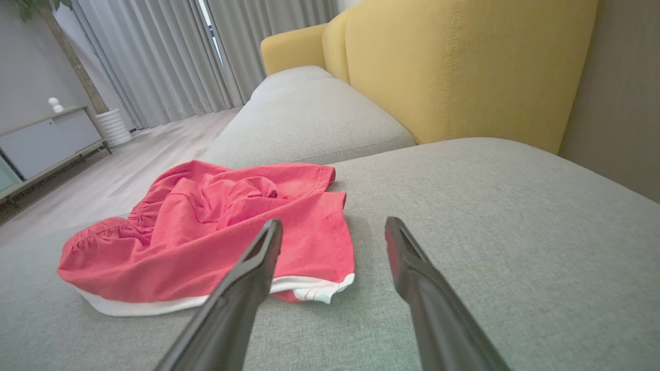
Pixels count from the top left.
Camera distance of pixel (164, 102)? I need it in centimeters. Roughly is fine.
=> About 323 cm.
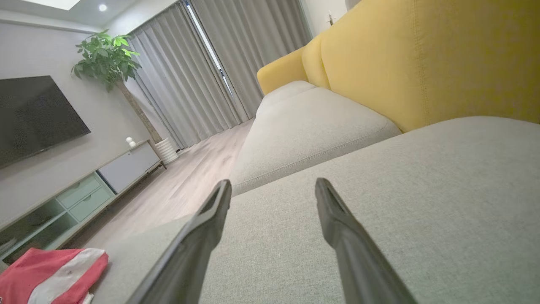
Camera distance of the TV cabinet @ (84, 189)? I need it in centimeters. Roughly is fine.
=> About 187 cm.
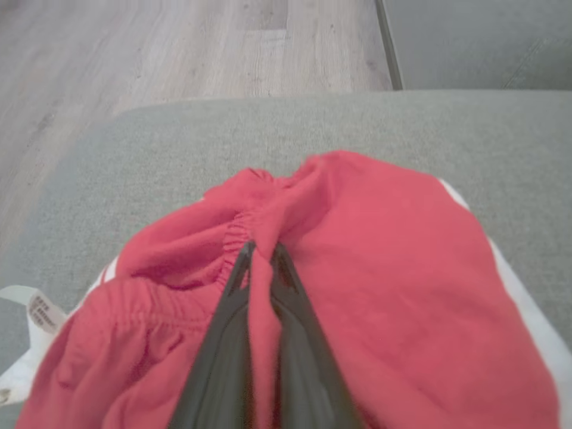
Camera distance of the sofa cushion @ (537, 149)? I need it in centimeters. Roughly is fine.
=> About 20 cm.
